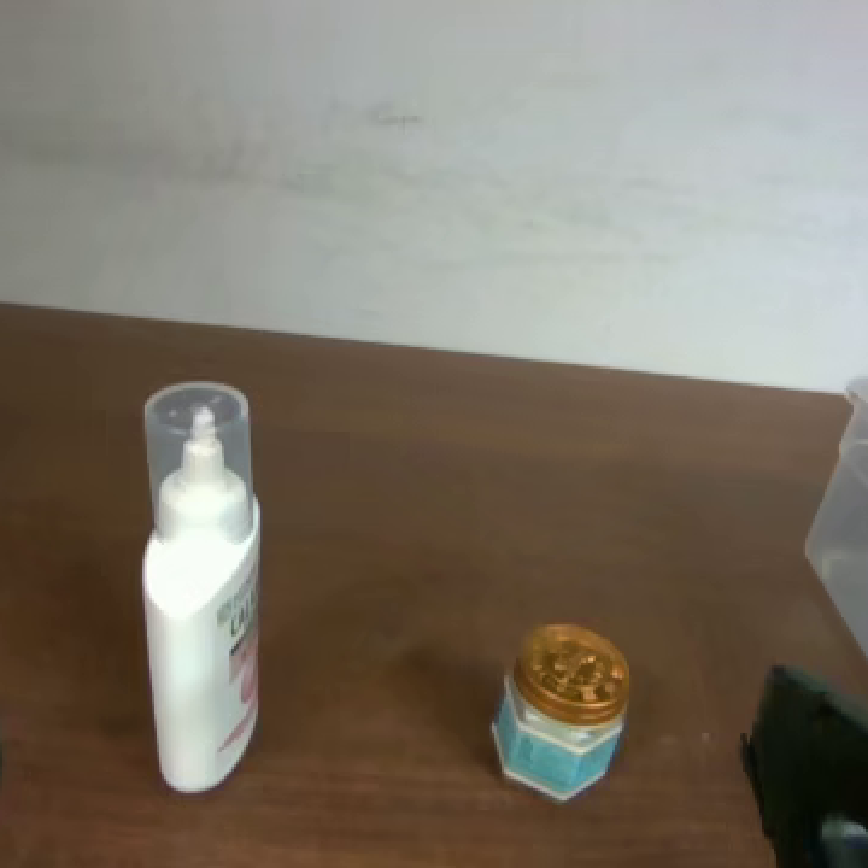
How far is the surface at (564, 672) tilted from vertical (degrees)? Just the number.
81

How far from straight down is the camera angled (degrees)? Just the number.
61

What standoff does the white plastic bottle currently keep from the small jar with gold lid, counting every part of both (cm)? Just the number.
8.4

